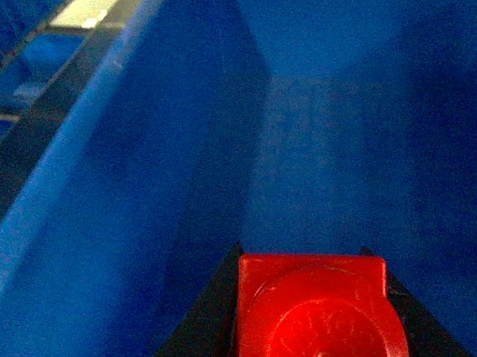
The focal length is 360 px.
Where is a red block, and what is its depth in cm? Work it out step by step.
Location: (319, 322)
Opposite edges: (238, 319), (399, 319)
Size in the image = 399 - 238 = 161 px
Physical size ≈ 3.0 cm
Depth = focal length · physical size / size in the image = 360 · 3.0 / 161 = 6.7 cm
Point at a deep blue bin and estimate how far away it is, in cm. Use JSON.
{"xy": [307, 100], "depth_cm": 45.6}
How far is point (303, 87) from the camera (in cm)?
47.1
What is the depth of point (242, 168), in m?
0.39
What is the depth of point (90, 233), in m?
0.19
